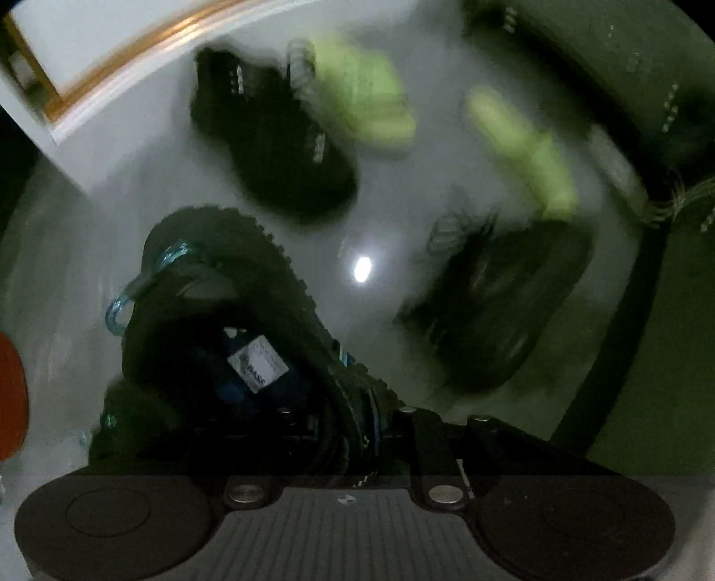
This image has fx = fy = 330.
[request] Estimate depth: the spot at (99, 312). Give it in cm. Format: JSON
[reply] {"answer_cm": 25.6}
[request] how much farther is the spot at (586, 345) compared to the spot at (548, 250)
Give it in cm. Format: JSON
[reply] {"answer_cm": 8.7}
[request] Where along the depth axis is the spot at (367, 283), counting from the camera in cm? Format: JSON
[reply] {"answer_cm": 30.2}
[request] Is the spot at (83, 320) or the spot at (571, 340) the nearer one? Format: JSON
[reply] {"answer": "spot at (83, 320)"}
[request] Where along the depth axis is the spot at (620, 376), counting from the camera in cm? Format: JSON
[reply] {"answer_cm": 32.9}
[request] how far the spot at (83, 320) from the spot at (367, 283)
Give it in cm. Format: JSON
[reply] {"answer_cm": 28.6}
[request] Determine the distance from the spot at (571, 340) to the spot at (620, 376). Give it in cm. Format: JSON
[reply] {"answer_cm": 11.4}
